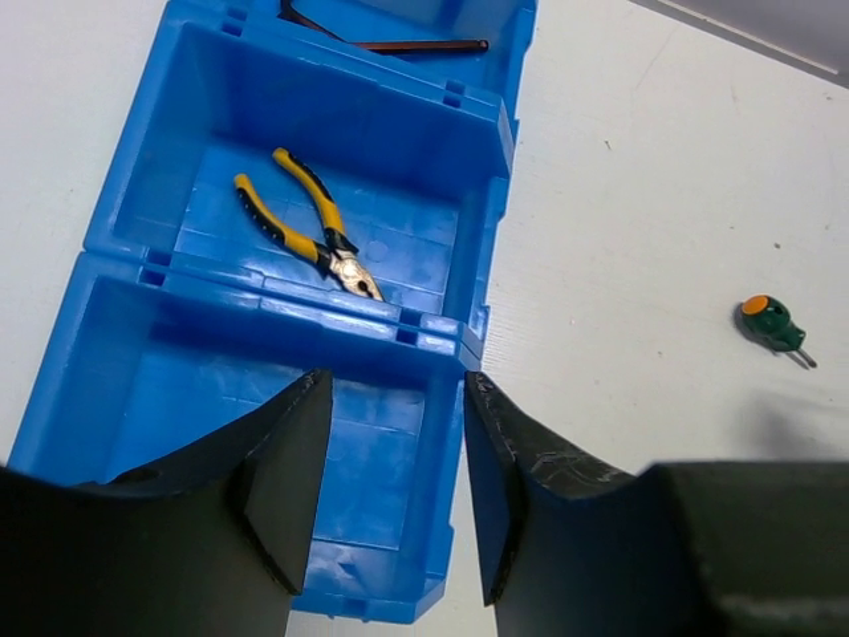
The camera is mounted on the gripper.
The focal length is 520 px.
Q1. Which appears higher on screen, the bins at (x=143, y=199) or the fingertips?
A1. The bins at (x=143, y=199) is higher in the image.

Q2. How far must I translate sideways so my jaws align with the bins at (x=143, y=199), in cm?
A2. 15.1 cm left to line up with the bins at (x=143, y=199).

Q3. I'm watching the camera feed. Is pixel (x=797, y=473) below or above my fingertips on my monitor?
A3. In the camera image, pixel (x=797, y=473) is below the fingertips.

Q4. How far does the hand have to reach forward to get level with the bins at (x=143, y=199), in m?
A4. 0.160 m or so.

